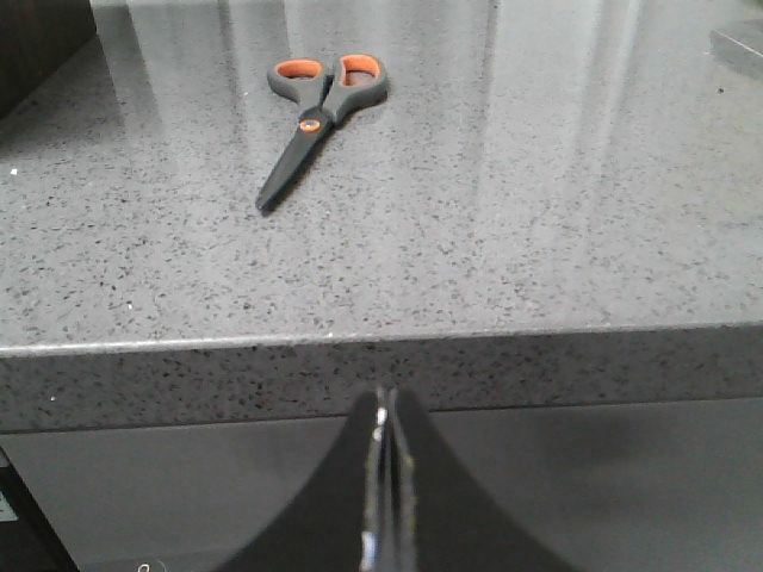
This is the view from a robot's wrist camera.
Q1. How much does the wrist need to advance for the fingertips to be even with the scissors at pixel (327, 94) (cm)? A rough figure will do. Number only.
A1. 27

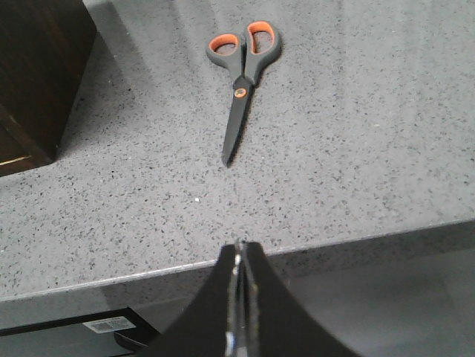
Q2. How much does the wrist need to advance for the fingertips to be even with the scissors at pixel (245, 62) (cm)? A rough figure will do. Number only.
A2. 28

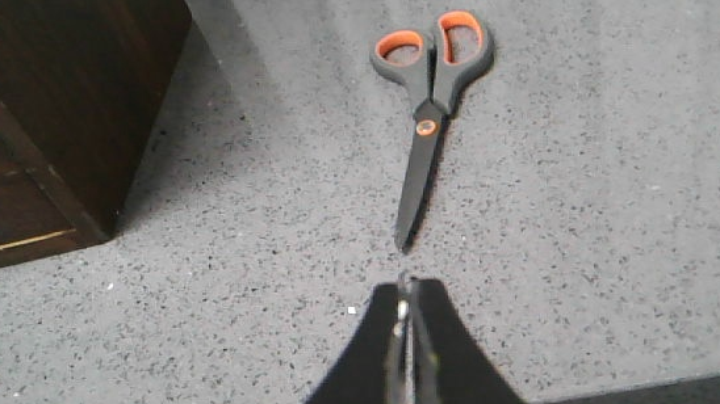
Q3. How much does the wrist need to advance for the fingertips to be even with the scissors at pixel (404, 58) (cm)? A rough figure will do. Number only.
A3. 31

